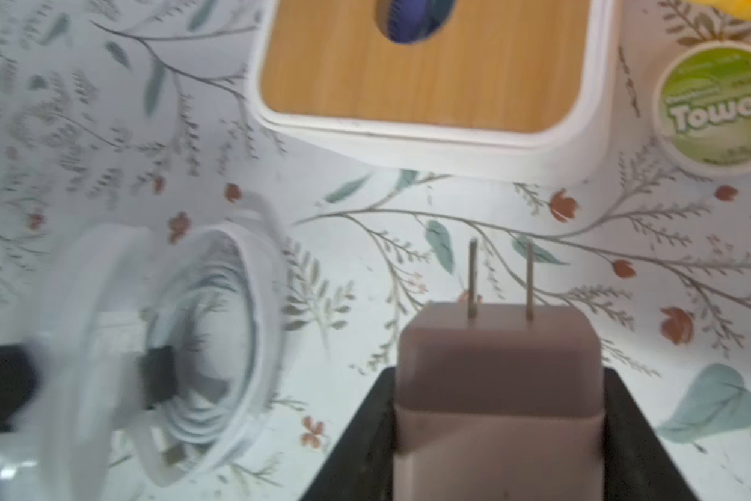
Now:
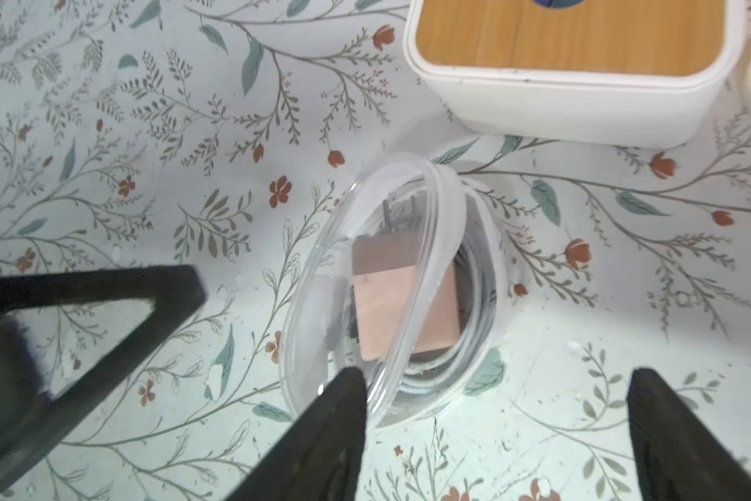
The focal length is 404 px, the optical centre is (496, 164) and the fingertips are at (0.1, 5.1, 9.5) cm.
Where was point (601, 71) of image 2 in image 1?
[446, 124]
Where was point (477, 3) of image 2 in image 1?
[323, 37]
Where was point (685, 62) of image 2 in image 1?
[537, 114]
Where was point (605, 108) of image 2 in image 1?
[461, 161]
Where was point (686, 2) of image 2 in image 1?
[545, 38]
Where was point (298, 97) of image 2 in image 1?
[197, 123]
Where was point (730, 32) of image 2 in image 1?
[588, 77]
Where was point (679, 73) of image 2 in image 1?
[529, 128]
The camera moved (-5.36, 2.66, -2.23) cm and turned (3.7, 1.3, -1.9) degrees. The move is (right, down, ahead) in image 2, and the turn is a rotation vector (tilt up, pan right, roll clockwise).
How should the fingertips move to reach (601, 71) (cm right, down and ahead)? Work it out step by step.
Same point in image 1: (446, 124)
Lens distortion: small
Corrected for the turn = (446, 124) rotated by (-3.7, -1.3, 1.9) degrees = (438, 148)
Disparity in x = 438 - 601 = -163 px
Pixels from centre = 438 - 496 = -58 px
Depth = (focal length * move right - pixels from centre * move ahead) / disparity = (404 * (-5.36) - (-58) * (-2.23)) / (-163) = (-2165.44 - 129.34) / (-163) = -2294.78 / (-163) = 14.1 cm
Right of the camera ~ 3.7 cm
Down from the camera ~ -3.0 cm
Offset = (right, down, depth) - fingertips = (3.7, -3.0, 14.1) - (0.1, 5.1, 9.5) = (3.6, -8.1, 4.6) cm
Between the fingers? no
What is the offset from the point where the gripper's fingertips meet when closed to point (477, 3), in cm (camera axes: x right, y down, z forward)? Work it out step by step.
Same point in image 1: (323, 37)
Lens distortion: small
Corrected for the turn = (323, 37) rotated by (-3.7, -1.3, 1.9) degrees = (319, 58)
Disparity in x = 319 - 477 = -158 px
Pixels from centre = 319 - 496 = -177 px
Depth = (focal length * move right - pixels from centre * move ahead) / disparity = (404 * (-5.36) - (-177) * (-2.23)) / (-158) = (-2165.44 - 394.71) / (-158) = -2560.15 / (-158) = 16.2 cm
Right of the camera ~ -0.8 cm
Down from the camera ~ -6.0 cm
Offset = (right, down, depth) - fingertips = (-0.8, -6.0, 16.2) - (0.1, 5.1, 9.5) = (-0.9, -11.1, 6.7) cm
Between the fingers? no
